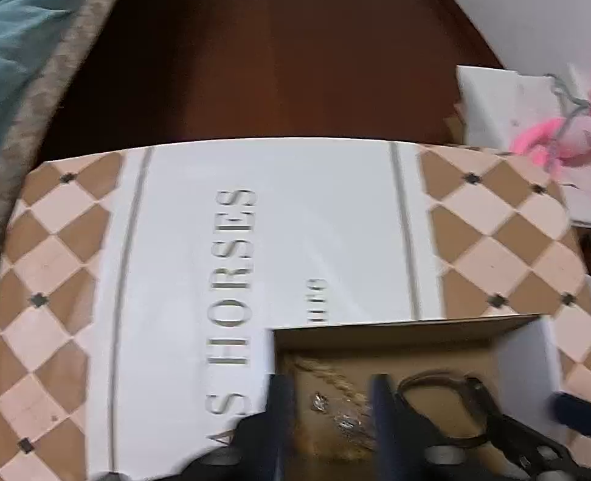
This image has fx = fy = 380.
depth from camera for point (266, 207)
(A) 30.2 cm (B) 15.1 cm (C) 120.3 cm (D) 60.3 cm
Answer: (A)
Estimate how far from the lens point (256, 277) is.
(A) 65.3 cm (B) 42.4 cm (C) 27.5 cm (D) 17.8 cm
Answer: (C)
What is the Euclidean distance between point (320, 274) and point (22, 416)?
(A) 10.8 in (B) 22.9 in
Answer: (A)
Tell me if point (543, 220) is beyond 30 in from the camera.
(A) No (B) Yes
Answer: (A)
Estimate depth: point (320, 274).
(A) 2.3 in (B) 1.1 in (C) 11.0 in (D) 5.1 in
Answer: (C)
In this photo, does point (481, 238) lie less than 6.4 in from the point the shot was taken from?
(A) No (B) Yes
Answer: (A)
